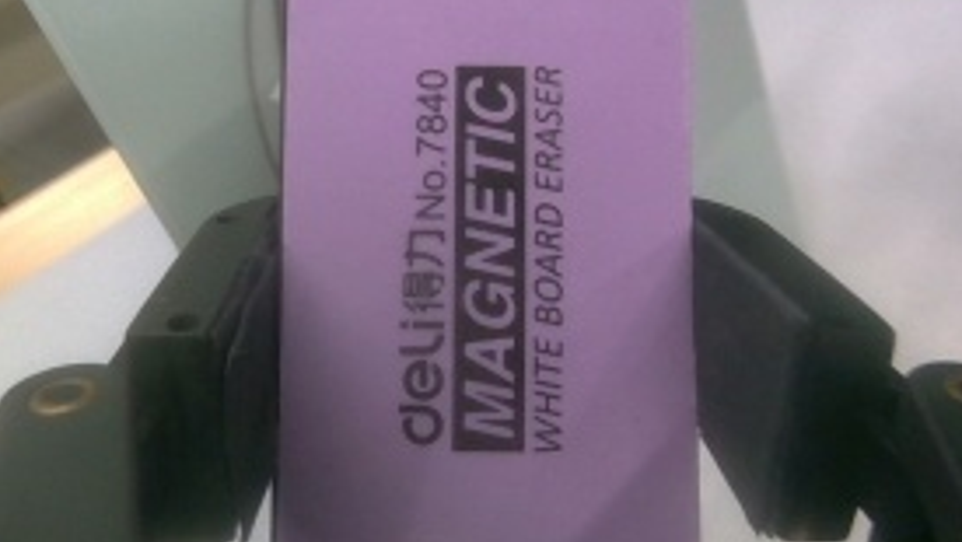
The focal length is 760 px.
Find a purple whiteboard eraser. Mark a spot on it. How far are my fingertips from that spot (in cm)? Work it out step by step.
Where the fingertips would meet: at (467, 257), depth ≈ 11.4 cm
Purple whiteboard eraser: at (487, 400), depth ≈ 8.2 cm
Forward = object depth − fingertip depth = 8.2 − 11.4 = -3.2 cm
Right of the fingertips ≈ 0.0 cm
Down from the fingertips ≈ 1.3 cm
Distance = √(forward² + right² + down²) = √((-3.2)² + 0.0² + 1.3²) = 3.5 cm
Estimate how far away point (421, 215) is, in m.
0.08
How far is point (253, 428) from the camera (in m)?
0.08
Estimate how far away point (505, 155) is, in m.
0.08
